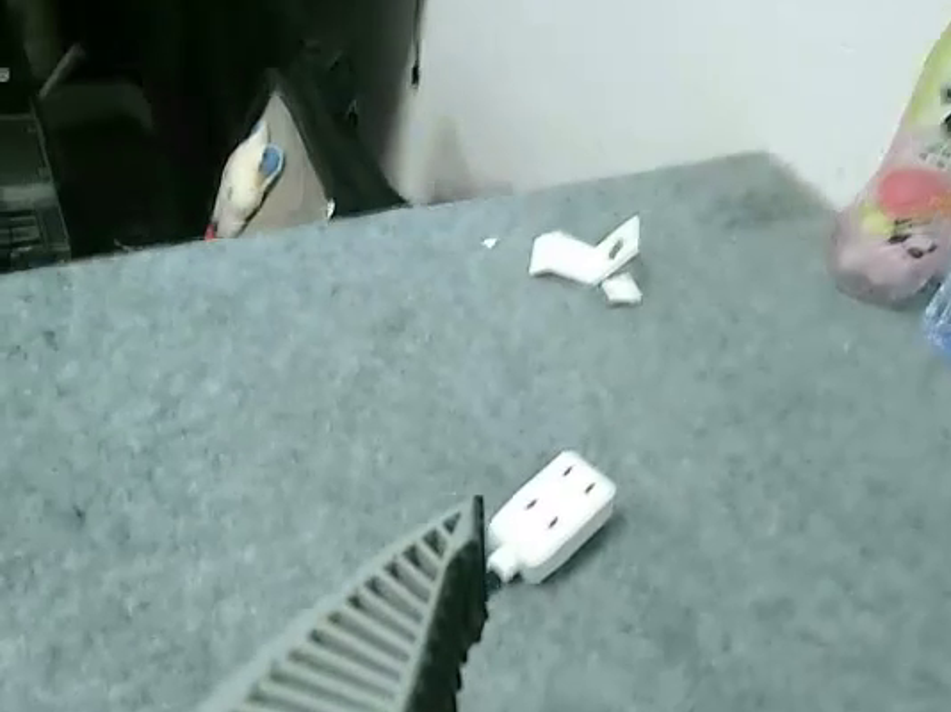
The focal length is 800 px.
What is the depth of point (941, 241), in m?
0.470
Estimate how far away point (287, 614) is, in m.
0.292
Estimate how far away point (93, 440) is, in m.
0.333
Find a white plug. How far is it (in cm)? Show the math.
Location: (544, 524)
Edges: (495, 570), (600, 471)
Size in the image = √((600 - 495)² + (570 - 471)²) = 144 px
Physical size ≈ 5.9 cm
Depth = focal length · physical size / size in the image = 800 · 5.9 / 144 = 32.8 cm
